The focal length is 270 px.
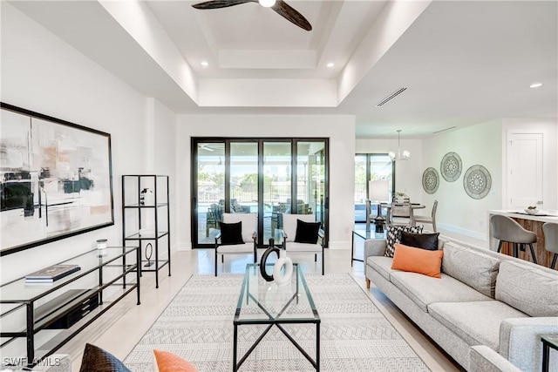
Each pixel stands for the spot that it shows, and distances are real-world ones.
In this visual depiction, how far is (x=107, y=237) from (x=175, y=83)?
7.09ft

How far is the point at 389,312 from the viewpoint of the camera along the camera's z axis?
2.85 meters

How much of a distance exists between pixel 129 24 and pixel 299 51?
8.19 ft

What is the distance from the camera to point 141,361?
6.88 feet

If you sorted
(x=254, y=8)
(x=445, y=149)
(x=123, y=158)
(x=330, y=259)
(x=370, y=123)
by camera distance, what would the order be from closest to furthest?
(x=254, y=8)
(x=123, y=158)
(x=330, y=259)
(x=370, y=123)
(x=445, y=149)

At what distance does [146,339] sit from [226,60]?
12.4 feet

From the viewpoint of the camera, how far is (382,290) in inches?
117

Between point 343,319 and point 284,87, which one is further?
point 284,87

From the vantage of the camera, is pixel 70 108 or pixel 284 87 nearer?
pixel 70 108

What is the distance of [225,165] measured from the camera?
218 inches

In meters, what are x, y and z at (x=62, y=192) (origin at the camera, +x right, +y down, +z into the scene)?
(-1.99, 0.06, 2.48)

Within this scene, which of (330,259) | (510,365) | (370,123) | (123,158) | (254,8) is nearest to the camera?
(510,365)

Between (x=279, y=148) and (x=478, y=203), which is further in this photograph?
(x=478, y=203)

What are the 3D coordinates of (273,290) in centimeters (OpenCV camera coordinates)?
(-5, 98, 252)

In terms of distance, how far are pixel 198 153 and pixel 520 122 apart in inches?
276

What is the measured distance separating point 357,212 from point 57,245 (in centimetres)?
854

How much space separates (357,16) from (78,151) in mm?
3209

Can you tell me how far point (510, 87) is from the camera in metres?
3.87

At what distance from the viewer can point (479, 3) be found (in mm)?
2023

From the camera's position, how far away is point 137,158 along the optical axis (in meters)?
3.96

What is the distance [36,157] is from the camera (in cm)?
220

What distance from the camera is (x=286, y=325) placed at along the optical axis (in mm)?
2559

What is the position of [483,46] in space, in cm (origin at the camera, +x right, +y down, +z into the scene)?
(201, -137, 265)
